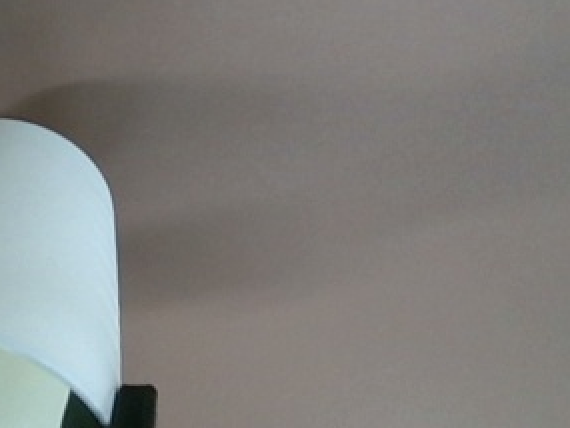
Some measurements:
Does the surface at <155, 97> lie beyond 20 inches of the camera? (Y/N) N
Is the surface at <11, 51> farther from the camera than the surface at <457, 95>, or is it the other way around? the surface at <457, 95>
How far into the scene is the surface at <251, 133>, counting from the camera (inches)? approx. 9.1 inches
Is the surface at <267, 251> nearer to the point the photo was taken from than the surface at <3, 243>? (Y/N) N
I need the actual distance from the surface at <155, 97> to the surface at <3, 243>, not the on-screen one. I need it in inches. approx. 3.5 inches
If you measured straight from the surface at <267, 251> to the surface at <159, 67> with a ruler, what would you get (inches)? approx. 2.8 inches
